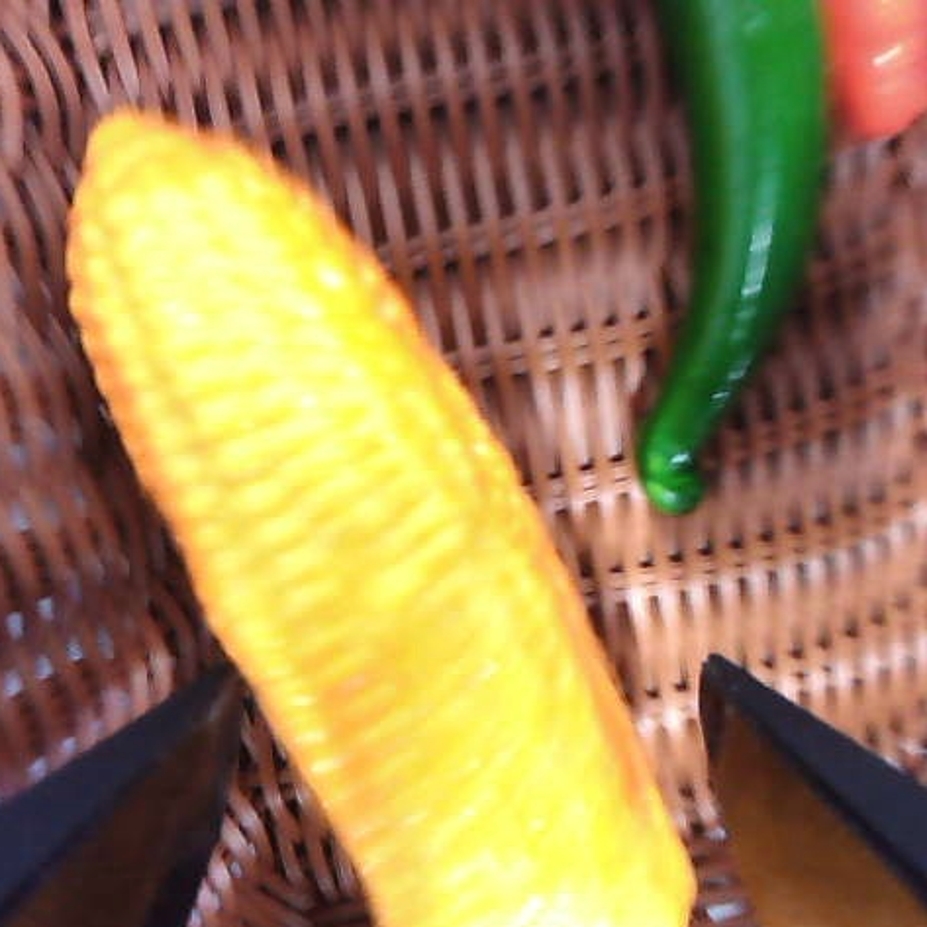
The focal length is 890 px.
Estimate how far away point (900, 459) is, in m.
0.157
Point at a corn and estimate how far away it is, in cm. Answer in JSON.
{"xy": [383, 590], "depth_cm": 10.9}
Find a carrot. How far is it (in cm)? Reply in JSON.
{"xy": [880, 59], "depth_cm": 13.3}
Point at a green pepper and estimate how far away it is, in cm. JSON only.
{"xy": [733, 257], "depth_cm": 13.3}
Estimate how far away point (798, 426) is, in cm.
15.5
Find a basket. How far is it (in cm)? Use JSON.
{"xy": [422, 196], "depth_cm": 14.8}
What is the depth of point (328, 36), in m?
0.145
